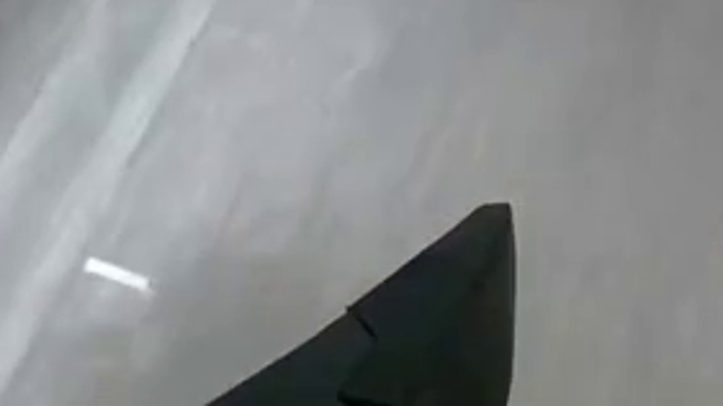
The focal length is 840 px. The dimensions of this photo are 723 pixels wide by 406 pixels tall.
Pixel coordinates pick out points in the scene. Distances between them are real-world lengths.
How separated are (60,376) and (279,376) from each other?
0.168 metres

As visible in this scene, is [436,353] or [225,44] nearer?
[436,353]

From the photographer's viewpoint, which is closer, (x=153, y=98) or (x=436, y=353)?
(x=436, y=353)

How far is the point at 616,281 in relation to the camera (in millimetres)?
244

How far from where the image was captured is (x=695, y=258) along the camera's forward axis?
0.248 m

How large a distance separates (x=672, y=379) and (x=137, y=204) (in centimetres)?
15.8

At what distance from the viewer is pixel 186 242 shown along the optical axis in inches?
9.01

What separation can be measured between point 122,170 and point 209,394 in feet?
0.197

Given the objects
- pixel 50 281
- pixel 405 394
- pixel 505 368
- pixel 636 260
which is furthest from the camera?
pixel 636 260

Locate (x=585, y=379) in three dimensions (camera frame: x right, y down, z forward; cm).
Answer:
(6.4, 5.1, 24.0)

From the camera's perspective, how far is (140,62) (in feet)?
0.760

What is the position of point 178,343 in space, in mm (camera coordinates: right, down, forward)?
(-43, 34, 226)

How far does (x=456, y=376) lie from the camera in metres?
0.075

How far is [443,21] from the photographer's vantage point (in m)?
0.245

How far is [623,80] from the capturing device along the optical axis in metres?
0.251

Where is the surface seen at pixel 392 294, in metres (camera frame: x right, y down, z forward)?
(0.003, 0.008, 0.081)

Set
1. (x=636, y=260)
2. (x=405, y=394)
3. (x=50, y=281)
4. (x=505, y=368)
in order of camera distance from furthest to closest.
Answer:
1. (x=636, y=260)
2. (x=50, y=281)
3. (x=505, y=368)
4. (x=405, y=394)

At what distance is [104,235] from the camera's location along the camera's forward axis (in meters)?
0.226

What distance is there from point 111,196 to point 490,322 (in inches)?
6.22

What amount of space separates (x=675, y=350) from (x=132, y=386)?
0.487 ft

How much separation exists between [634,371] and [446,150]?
8.6 cm

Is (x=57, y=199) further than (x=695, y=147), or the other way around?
(x=695, y=147)

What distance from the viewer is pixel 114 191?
0.228 m
